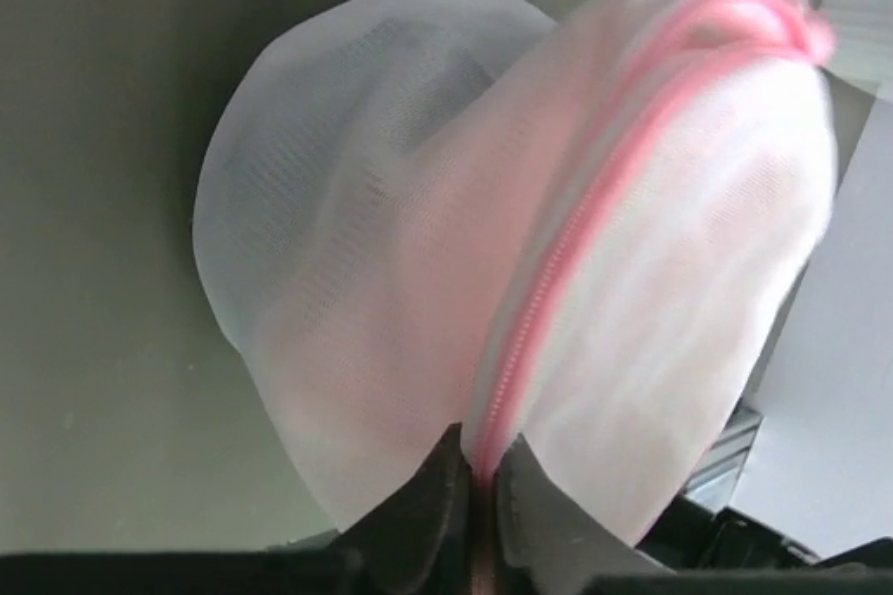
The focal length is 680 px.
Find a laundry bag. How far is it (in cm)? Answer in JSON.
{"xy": [494, 218], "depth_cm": 14.8}
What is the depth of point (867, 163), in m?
0.73
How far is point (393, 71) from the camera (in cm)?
17.4
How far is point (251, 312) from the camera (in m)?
0.18
